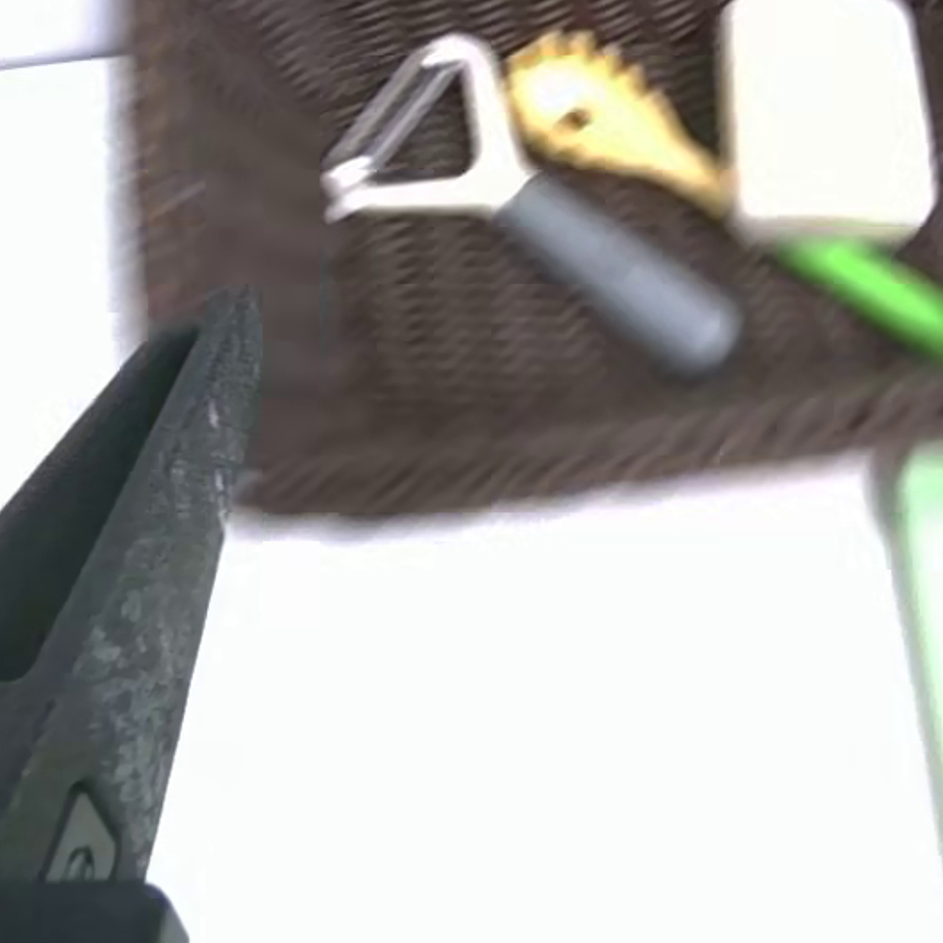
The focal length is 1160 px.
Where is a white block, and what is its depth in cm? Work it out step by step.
Pixel: (824, 111)
Edges: (720, 115), (927, 110)
Span in pixels = √((927 − 720)² + (115 − 110)²) = 207 px
True span ≈ 6.5 cm
Depth = focal length × true span / span in pixels = 1160 × 6.5 / 207 = 36.4 cm
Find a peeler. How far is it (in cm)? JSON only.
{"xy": [517, 202], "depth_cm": 38.6}
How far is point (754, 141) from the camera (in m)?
0.365
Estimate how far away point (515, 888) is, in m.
0.351
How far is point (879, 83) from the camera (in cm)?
36.7
